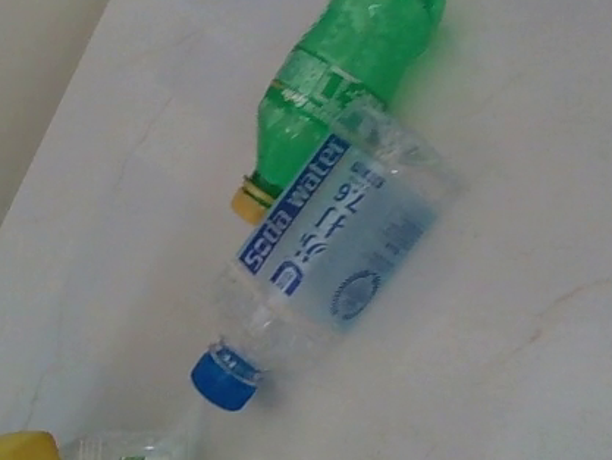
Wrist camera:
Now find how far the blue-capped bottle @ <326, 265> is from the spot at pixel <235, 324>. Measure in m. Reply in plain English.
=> The segment joining the spot at pixel <235, 324> and the blue-capped bottle @ <326, 265> has a length of 0.055 metres.
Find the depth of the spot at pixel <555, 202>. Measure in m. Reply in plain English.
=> Seen from the camera, the spot at pixel <555, 202> lies at a depth of 0.252 metres.
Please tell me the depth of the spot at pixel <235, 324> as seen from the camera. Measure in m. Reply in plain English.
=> The depth of the spot at pixel <235, 324> is 0.274 metres.
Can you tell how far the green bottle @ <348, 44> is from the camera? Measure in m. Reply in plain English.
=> From where the picture was taken, the green bottle @ <348, 44> is about 0.297 metres away.
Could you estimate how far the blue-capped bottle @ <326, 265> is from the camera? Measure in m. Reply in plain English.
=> The picture puts the blue-capped bottle @ <326, 265> at a depth of 0.255 metres.
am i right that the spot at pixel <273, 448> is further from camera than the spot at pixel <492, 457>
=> yep
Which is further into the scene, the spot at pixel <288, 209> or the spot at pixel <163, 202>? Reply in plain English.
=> Comparing how far the spot at pixel <288, 209> and the spot at pixel <163, 202> are from the camera, the farther is the spot at pixel <163, 202>.
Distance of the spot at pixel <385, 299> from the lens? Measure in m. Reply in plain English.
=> The spot at pixel <385, 299> has a depth from the camera of 0.286 metres.
